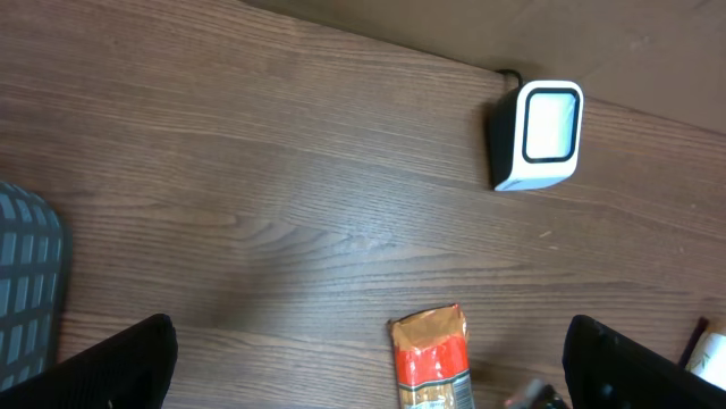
I need to know which of pixel (203, 360) and pixel (683, 86) is farther from the camera. Pixel (683, 86)
Pixel (314, 238) from pixel (370, 84), distance? Use cm. About 20.7 cm
For this image, determine the depth of pixel (112, 30). Use cm. About 41.4 cm
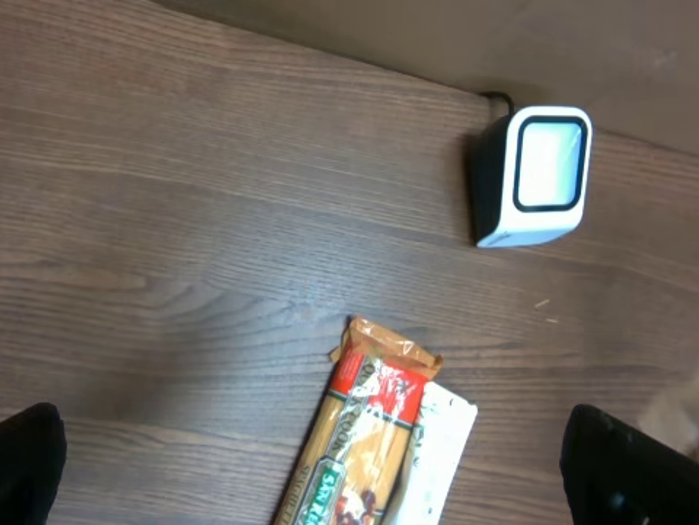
Pixel (656, 88) from pixel (605, 75), distance? Use cm. About 5.5 cm
For this image, determine the depth of pixel (570, 449). Use cm. About 8.9 cm
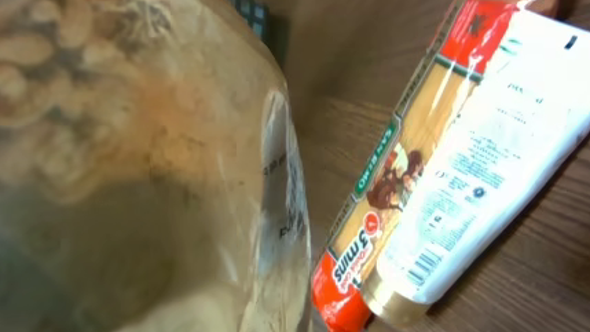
Pixel (532, 199) from pixel (568, 317), distance? Use cm. About 7.1 cm
For this image, determine the depth of pixel (440, 182). Use cm. About 30.5 cm
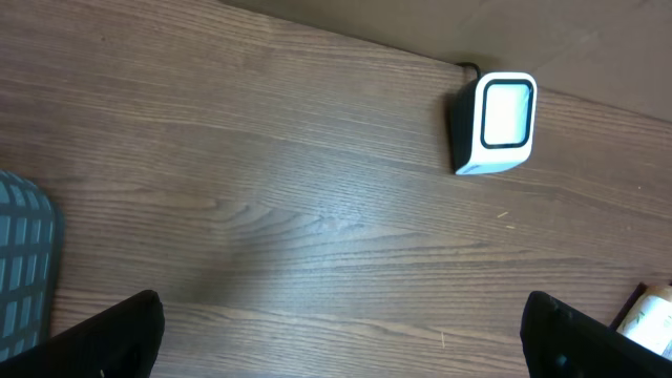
Pixel (343, 209) from pixel (237, 195), distance? Use cm. About 13.5 cm
For this image, determine the depth of pixel (43, 119). Use cm. About 38.8 cm
